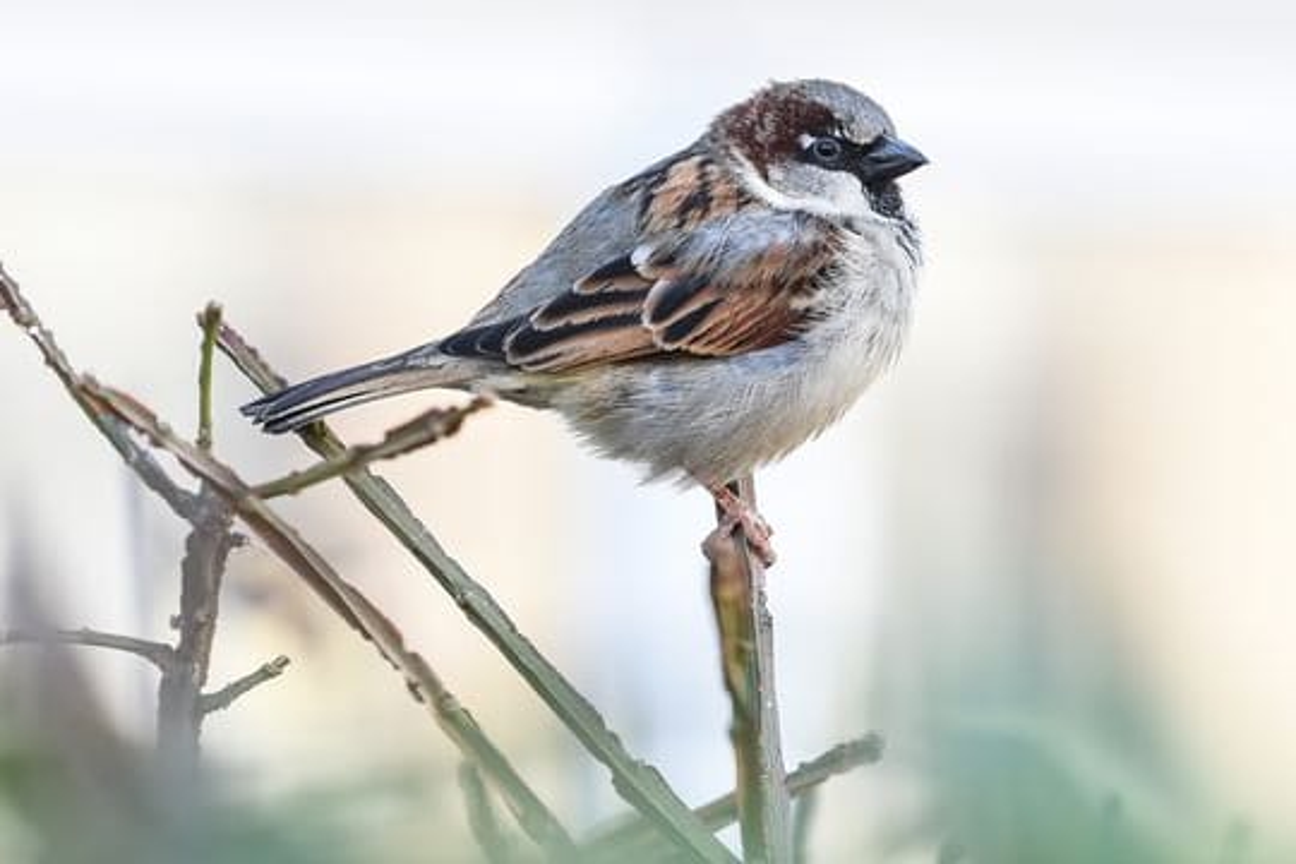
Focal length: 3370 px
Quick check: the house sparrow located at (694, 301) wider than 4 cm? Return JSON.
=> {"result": true}
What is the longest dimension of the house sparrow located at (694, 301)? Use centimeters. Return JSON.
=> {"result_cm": 14.3}
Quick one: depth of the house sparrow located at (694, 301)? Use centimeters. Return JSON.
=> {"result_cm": 67.1}
